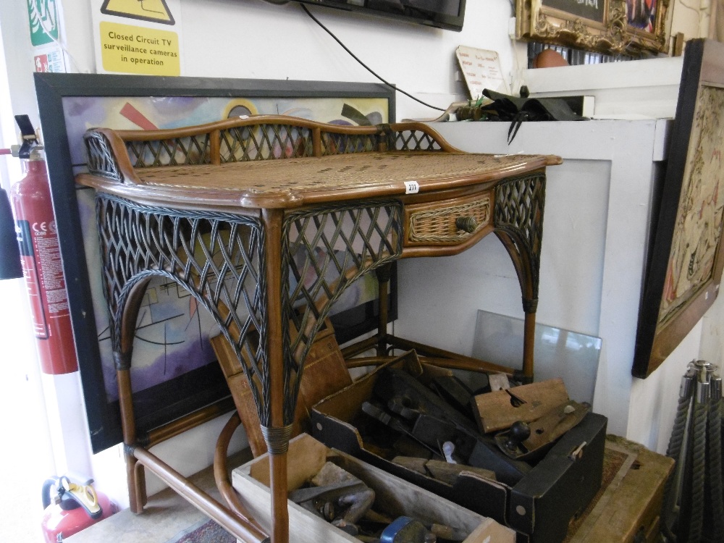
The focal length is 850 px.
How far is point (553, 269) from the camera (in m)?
2.14
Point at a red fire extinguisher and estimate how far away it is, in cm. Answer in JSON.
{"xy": [43, 258], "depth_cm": 168.2}
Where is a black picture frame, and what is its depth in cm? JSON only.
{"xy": [75, 258], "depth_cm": 168.3}
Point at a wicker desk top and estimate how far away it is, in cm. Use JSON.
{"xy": [308, 177], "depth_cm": 153.7}
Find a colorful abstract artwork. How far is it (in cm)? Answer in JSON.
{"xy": [164, 299], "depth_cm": 184.1}
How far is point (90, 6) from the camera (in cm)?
166.4
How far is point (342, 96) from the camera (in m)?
2.15
